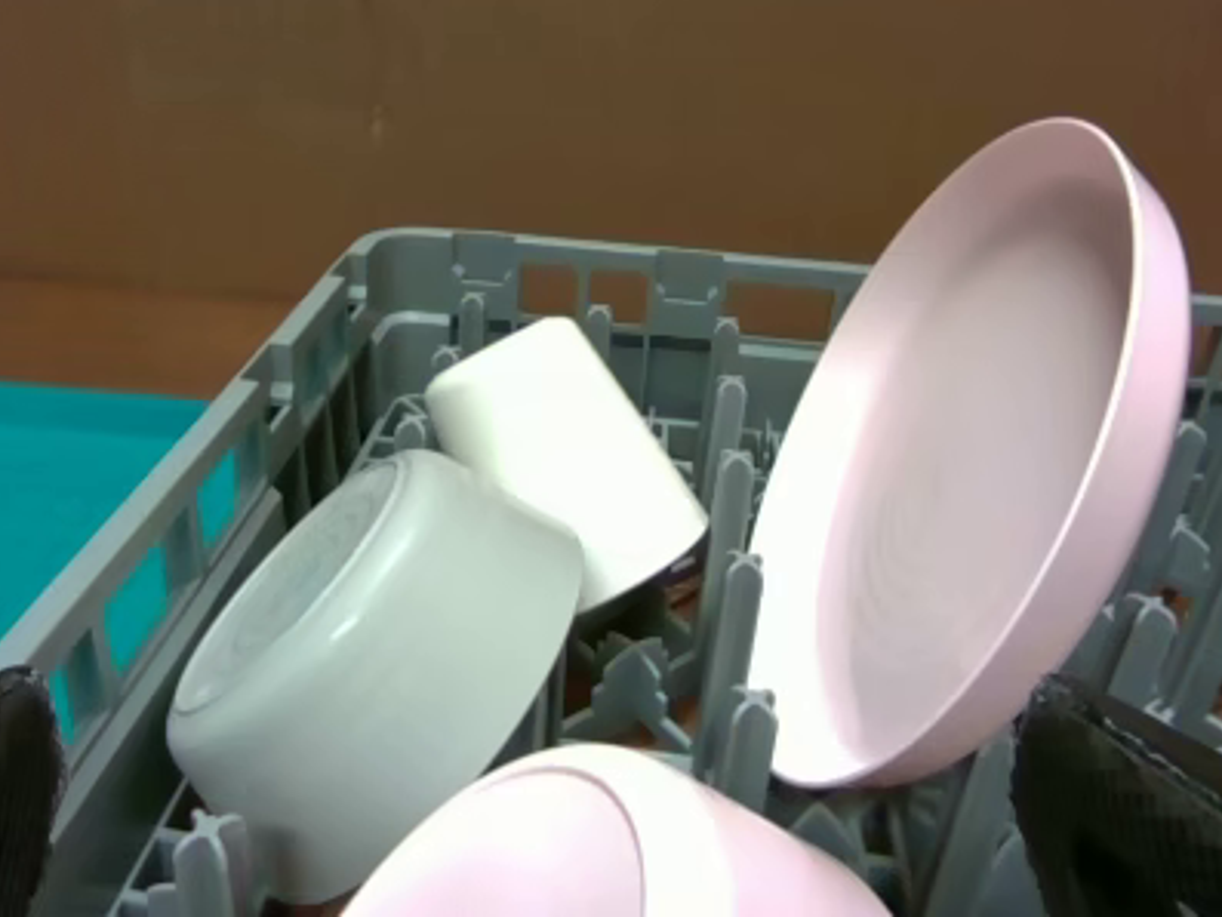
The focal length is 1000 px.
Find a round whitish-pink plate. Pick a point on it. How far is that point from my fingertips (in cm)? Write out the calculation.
Where the fingertips would meet: pixel (530, 726), depth ≈ 9.5 cm
Round whitish-pink plate: pixel (977, 444), depth ≈ 28.0 cm
Forward = object depth - fingertip depth = 28.0 - 9.5 = 18.5 cm
Right of the fingertips ≈ 12.5 cm
Down from the fingertips ≈ -1.1 cm
Straight-line distance = sqrt(forward^2 + right^2 + down^2) = sqrt(18.5^2 + 12.5^2 + (-1.1)^2) = 22.4 cm
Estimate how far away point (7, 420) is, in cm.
49.1
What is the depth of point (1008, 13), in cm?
53.3
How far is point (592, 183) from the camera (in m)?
0.600
